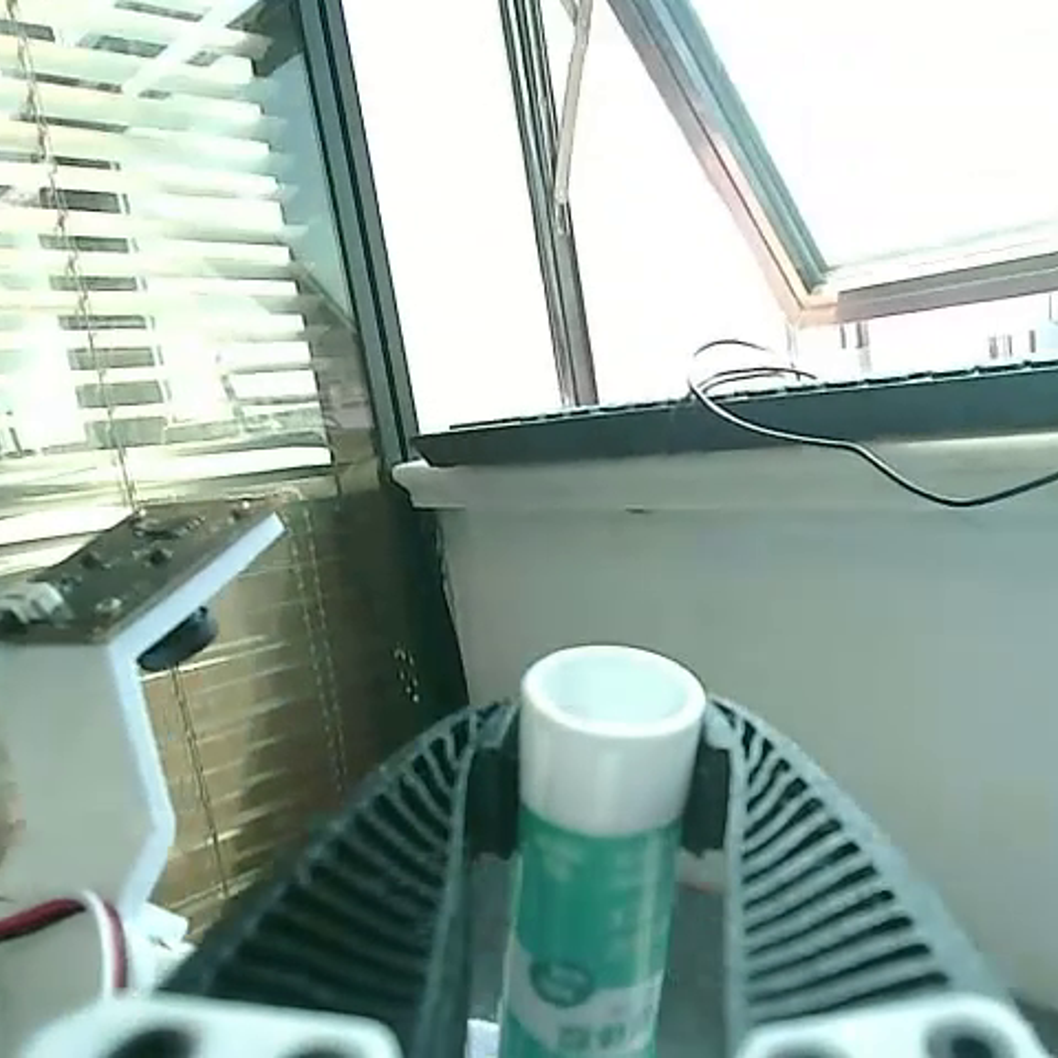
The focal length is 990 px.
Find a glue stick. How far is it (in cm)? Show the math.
Location: (594, 884)
Edges: (519, 849), (675, 858)
Size in pixels = sqrt((675 - 519)^2 + (858 - 849)^2) = 156 px
Physical size: about 1.8 cm
Distance from the camera = focal length * physical size / size in pixels = 990 * 1.8 / 156 = 11.4 cm
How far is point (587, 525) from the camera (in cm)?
56.5
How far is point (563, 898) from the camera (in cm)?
11.5
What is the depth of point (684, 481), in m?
0.47
